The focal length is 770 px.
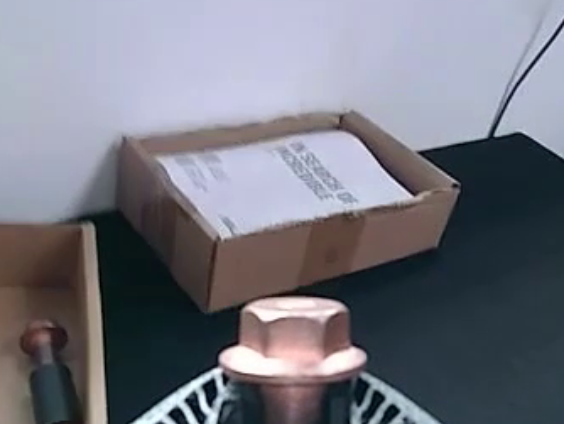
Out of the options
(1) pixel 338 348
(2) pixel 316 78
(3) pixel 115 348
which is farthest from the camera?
(2) pixel 316 78

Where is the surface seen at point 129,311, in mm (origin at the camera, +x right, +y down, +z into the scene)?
(-85, 56, 438)

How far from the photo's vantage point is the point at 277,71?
0.553 metres

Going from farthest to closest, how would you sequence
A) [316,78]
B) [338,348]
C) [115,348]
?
[316,78], [115,348], [338,348]

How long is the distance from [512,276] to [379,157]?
13.8cm

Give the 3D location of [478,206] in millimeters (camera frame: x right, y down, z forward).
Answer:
(166, -5, 635)

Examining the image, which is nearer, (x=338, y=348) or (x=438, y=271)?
(x=338, y=348)

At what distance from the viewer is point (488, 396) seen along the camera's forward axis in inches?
16.96

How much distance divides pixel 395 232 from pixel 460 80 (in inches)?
8.72

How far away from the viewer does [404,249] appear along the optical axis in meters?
0.537

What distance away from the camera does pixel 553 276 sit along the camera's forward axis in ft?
1.860

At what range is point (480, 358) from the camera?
0.457 meters

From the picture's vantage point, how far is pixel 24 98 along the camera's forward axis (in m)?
0.451

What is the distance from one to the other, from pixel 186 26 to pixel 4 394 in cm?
24.4

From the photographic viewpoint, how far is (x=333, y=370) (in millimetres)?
121

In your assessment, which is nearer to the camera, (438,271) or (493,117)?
(438,271)

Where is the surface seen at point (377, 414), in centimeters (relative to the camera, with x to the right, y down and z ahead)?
(1.4, 3.0, 11.1)

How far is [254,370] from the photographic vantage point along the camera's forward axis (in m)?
0.120

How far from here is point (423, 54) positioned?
634 mm

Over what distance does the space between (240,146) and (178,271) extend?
0.126m

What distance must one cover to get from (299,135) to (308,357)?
476 millimetres

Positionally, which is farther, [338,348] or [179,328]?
[179,328]
